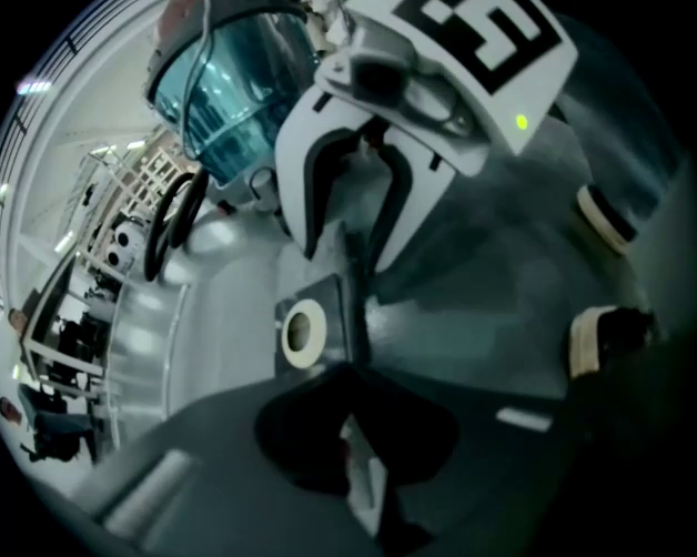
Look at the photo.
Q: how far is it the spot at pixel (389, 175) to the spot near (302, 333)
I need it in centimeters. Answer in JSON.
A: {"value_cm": 27.6}
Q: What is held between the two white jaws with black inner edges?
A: Nothing; the jaws are open and empty.
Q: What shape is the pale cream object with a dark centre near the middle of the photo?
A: A ring
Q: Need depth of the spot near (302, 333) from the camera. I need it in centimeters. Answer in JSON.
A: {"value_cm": 15.7}
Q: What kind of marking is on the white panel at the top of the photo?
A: A black-and-white blocky marker pattern
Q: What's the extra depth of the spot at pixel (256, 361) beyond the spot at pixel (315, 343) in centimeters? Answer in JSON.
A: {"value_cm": 2.9}
